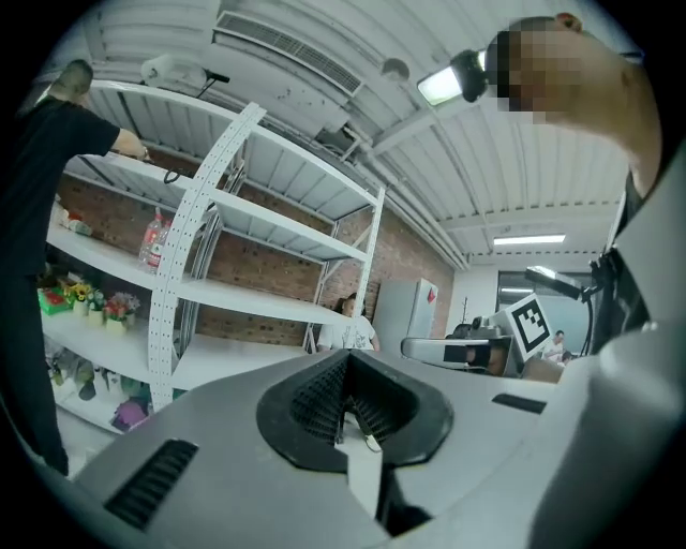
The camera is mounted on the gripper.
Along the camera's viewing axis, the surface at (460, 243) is 336.7cm out.
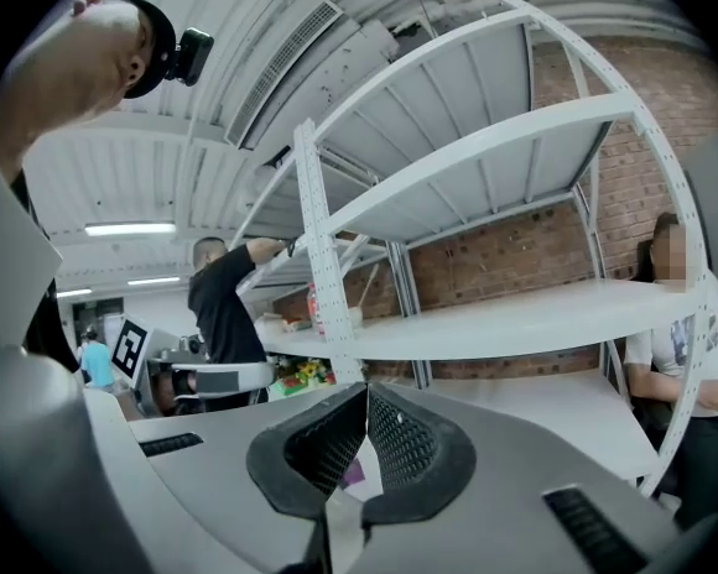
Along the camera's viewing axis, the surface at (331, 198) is 117.0cm out.
